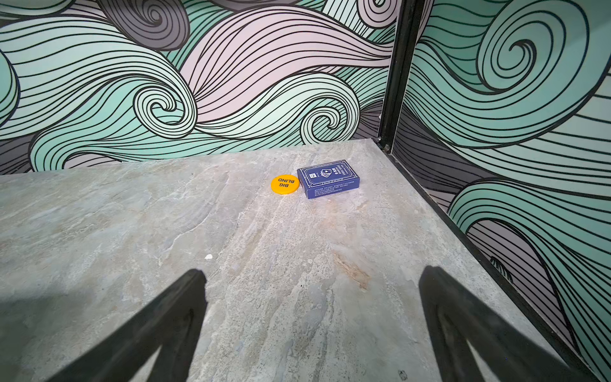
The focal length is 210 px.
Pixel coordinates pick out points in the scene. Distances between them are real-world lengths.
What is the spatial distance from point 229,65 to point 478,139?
17.14 inches

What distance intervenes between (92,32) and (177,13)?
5.38 inches

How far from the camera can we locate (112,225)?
32.4 cm

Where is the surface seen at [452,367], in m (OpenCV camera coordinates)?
(0.045, 0.053, 0.068)

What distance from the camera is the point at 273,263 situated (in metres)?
0.266

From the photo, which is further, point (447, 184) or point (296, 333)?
point (447, 184)

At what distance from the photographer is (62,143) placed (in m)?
0.406

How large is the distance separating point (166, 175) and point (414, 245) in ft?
1.567

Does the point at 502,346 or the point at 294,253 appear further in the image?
the point at 294,253

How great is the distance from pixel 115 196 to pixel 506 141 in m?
0.619

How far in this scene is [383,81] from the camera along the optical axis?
0.479 meters

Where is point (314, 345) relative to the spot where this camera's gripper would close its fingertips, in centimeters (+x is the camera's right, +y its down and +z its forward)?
(0.4, 8.1, 9.9)

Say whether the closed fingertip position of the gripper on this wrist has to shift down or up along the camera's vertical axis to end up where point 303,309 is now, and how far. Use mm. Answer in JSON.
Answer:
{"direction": "down", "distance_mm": 65}

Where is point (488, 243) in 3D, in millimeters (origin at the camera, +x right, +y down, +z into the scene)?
(268, 77, 321)

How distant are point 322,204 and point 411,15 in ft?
1.217

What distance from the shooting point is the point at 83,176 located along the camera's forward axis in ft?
1.460

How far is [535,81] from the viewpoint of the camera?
0.773 ft

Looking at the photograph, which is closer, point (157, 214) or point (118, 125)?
point (157, 214)

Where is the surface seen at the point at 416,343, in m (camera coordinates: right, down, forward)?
(0.044, 0.060, 0.088)

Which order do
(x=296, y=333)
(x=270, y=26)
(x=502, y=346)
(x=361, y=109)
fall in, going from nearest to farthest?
1. (x=502, y=346)
2. (x=296, y=333)
3. (x=270, y=26)
4. (x=361, y=109)

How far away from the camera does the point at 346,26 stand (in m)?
0.414

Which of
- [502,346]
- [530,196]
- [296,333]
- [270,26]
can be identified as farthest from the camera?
[270,26]

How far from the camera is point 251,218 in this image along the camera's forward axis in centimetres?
33.1

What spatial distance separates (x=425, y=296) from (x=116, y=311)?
0.290m

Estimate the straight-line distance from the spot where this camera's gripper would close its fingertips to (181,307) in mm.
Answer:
51

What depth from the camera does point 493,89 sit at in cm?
28.1

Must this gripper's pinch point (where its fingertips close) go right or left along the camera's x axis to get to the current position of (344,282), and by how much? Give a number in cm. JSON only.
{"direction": "right", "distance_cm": 3.9}
